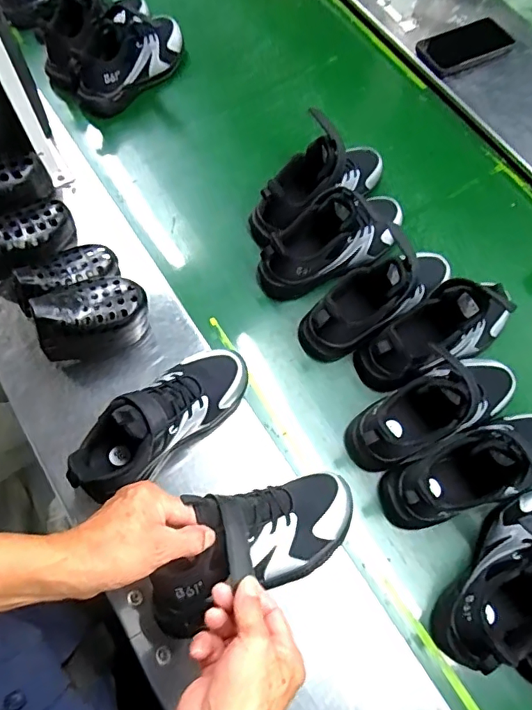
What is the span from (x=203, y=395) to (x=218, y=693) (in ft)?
0.917

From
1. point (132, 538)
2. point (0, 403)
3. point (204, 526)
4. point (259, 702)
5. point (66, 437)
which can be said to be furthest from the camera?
point (0, 403)

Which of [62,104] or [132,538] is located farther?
[62,104]

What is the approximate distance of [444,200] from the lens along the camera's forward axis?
2.528 ft

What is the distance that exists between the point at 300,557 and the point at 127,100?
73.2cm

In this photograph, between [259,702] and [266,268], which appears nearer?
[259,702]

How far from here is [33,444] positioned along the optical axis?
1.924 feet

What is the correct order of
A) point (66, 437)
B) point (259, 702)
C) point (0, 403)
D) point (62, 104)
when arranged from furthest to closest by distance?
1. point (0, 403)
2. point (62, 104)
3. point (66, 437)
4. point (259, 702)

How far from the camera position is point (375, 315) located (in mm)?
599

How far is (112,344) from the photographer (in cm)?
59.7

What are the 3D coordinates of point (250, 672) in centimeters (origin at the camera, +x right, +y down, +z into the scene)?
(-1.1, 21.5, 33.6)

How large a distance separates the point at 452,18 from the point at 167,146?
0.562 meters

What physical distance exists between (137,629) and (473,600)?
34.8 centimetres

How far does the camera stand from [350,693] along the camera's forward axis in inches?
19.68

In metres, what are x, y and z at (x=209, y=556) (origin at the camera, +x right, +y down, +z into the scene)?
(-0.051, 0.183, 0.449)

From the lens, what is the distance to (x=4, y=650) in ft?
1.025

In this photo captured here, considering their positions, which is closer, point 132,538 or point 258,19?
point 132,538

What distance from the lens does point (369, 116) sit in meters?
0.818

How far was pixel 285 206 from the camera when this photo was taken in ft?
2.169

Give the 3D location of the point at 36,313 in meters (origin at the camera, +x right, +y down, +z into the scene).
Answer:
(-0.238, -0.043, 0.514)

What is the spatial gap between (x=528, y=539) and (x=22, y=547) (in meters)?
0.492

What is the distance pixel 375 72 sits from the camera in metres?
0.849

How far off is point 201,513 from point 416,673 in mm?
285
